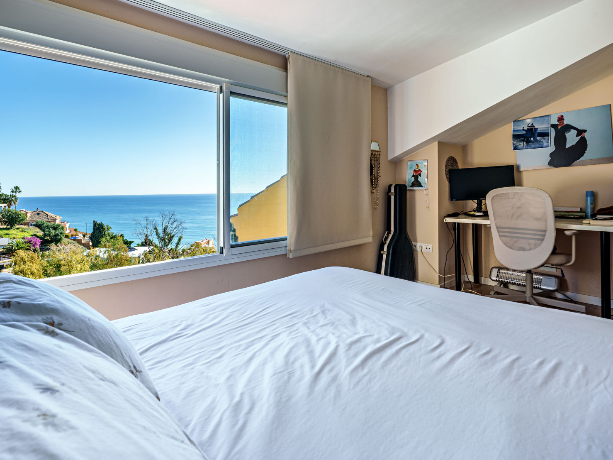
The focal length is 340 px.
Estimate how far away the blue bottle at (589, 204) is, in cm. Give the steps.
Edges: (589, 190), (589, 218)
Physical size ~ 25.3 cm
Size in pixels = 218 - 190 = 28 px
Distance from the camera = focal length * physical size / size in pixels = 340 * 25.3 / 28 = 307.2 cm
